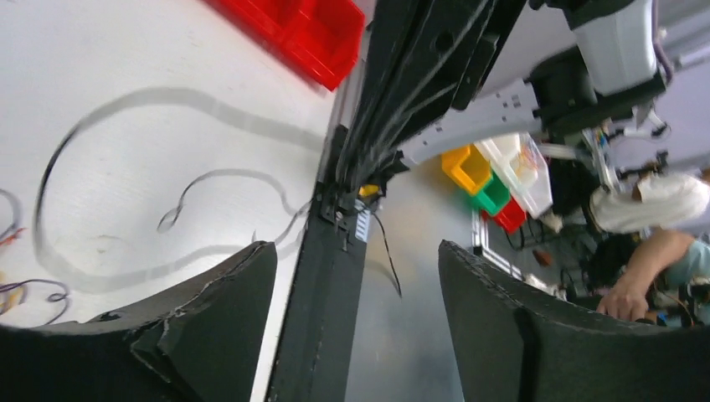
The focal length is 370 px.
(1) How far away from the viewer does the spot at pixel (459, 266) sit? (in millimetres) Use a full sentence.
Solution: Looking through the camera, the spot at pixel (459, 266) is about 112 millimetres away.
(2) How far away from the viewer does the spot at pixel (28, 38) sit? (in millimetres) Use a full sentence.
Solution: Looking through the camera, the spot at pixel (28, 38) is about 374 millimetres away.
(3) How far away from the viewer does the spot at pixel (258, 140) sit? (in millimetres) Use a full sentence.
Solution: Looking through the camera, the spot at pixel (258, 140) is about 547 millimetres away.
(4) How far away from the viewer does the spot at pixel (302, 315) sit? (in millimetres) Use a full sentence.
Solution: Looking through the camera, the spot at pixel (302, 315) is about 521 millimetres away.
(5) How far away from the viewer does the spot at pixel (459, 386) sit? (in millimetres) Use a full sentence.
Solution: Looking through the camera, the spot at pixel (459, 386) is about 748 millimetres away.
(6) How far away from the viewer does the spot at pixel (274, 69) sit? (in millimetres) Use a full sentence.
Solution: Looking through the camera, the spot at pixel (274, 69) is about 607 millimetres away.
